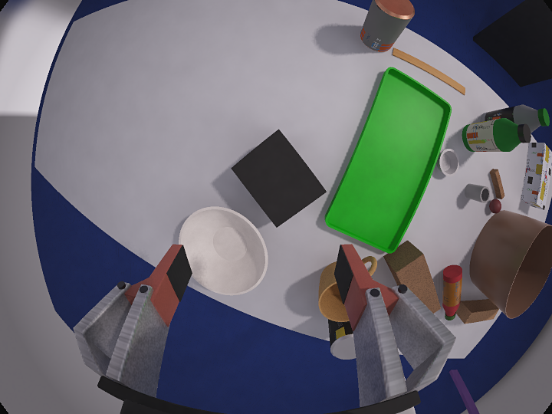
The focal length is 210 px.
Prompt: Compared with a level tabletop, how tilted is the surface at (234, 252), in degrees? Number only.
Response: 0

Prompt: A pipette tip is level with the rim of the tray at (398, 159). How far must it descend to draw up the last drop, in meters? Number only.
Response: 0.016

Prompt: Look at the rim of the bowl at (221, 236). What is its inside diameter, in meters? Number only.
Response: 0.164

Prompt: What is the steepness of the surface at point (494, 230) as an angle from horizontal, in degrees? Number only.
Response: 89

